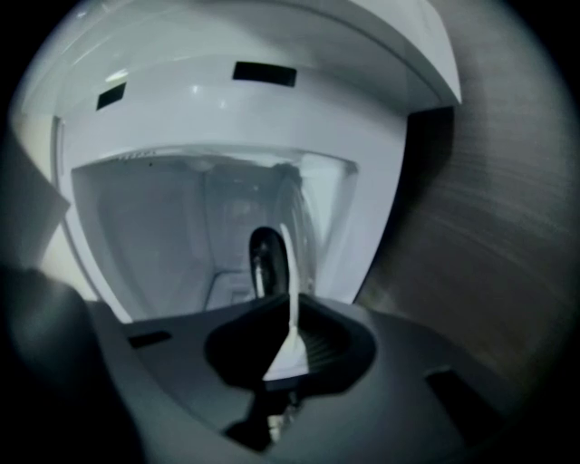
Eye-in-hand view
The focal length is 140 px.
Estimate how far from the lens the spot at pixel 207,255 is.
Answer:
In camera coordinates, the spot at pixel 207,255 has a depth of 0.301 meters.
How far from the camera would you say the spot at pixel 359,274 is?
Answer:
The camera sees the spot at pixel 359,274 at a depth of 0.098 meters.
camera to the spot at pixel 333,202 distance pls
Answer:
The spot at pixel 333,202 has a depth from the camera of 0.082 meters.
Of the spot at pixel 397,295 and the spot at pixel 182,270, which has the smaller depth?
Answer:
Of the spot at pixel 397,295 and the spot at pixel 182,270, the lower depth value goes to the spot at pixel 397,295.
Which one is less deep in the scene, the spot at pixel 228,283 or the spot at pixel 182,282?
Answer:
For the spot at pixel 228,283 versus the spot at pixel 182,282, closer to the camera is the spot at pixel 182,282.
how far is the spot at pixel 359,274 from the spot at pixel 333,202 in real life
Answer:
The distance of the spot at pixel 333,202 from the spot at pixel 359,274 is about 0.061 meters.
